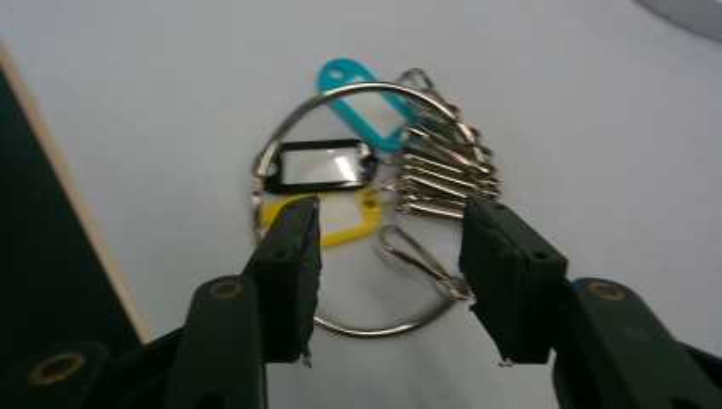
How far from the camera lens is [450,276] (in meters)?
0.137

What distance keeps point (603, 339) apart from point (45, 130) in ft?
0.635

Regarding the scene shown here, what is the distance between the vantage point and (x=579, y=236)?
144 mm

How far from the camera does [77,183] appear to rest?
14.3 centimetres

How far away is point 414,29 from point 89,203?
152mm

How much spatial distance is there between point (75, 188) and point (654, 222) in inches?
8.99

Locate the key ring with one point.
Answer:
[358,205]

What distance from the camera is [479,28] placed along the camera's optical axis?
0.545 ft

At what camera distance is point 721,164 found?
0.154 metres

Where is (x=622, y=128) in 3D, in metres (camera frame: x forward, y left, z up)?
(0.156, -0.112, 0.032)

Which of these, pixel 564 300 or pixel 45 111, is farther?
pixel 45 111

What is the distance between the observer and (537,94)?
0.159 meters

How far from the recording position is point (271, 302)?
0.072 metres

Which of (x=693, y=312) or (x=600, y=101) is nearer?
(x=693, y=312)

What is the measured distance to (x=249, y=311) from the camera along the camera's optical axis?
6.3cm

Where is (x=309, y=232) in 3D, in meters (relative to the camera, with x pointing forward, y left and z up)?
(0.085, 0.012, -0.007)

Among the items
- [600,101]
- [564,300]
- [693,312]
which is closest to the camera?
[564,300]
